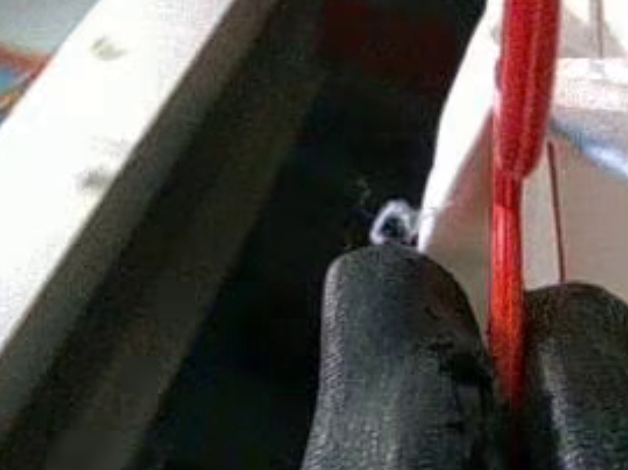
Let me know the depth of the surface at (x=482, y=394). Report lengths in centimetres. No need to be exact.
7 cm
For this image, determine the depth of the surface at (x=566, y=457). Report lengths in centimetres. No need to be exact.
6 cm
How far away does the surface at (x=538, y=68) sit from the point where this was shot, in centimetres? No need to be exact.
7 cm
Tell me how far into the scene the surface at (x=503, y=294) sits, measured from the camera. Report lengths in centimetres. No need to be exact.
8 cm
depth from camera for the surface at (x=519, y=292)
Report lengths in centimetres. No need to be exact.
8 cm
